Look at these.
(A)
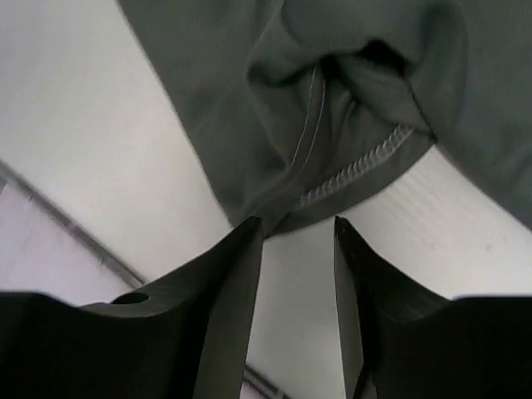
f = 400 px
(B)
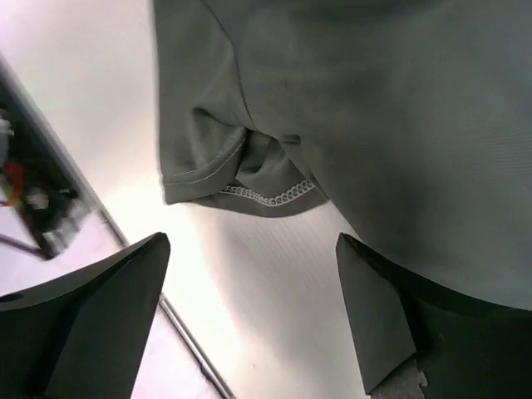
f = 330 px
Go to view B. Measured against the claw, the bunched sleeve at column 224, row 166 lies left.
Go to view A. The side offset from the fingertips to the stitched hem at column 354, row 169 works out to 1 inch to the right.
